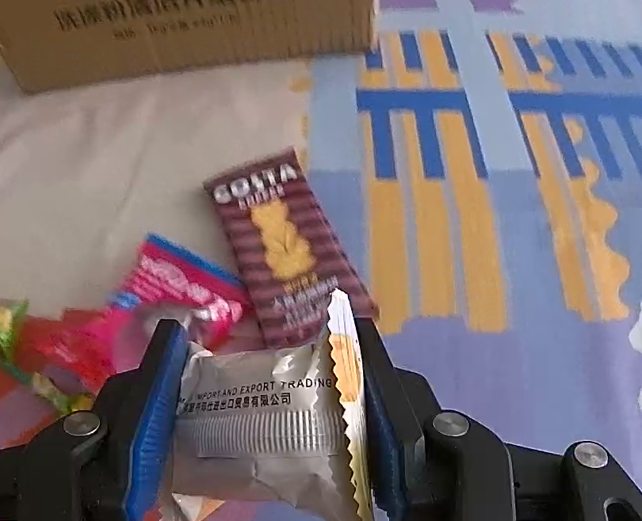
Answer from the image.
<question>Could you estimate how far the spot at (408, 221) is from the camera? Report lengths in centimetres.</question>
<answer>21.0 centimeters.</answer>
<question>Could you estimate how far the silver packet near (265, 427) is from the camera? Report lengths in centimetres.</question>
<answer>8.5 centimeters.</answer>
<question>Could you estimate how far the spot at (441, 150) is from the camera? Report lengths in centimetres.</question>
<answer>22.8 centimeters.</answer>
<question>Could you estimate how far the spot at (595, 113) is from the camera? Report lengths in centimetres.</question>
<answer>23.6 centimeters.</answer>
